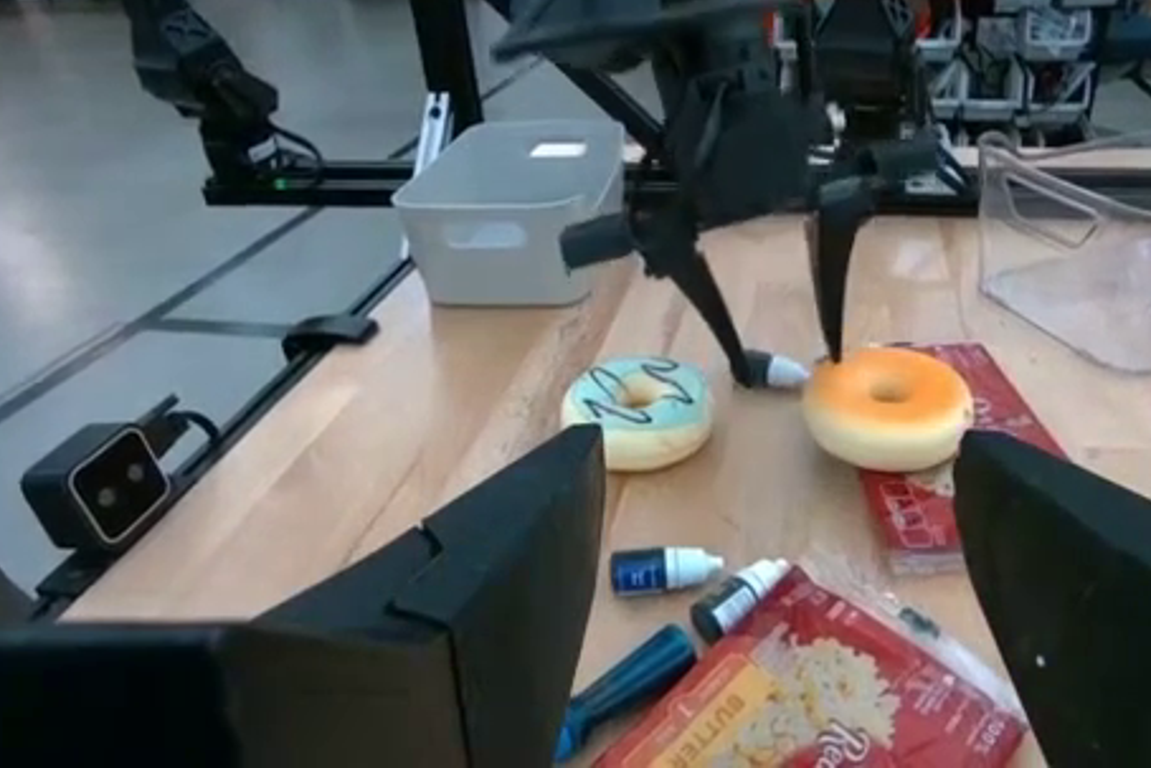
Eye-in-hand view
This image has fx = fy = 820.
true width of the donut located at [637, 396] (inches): 3.1
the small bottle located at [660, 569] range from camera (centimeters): 35.5
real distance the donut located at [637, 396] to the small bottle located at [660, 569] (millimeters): 110
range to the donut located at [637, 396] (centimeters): 44.1
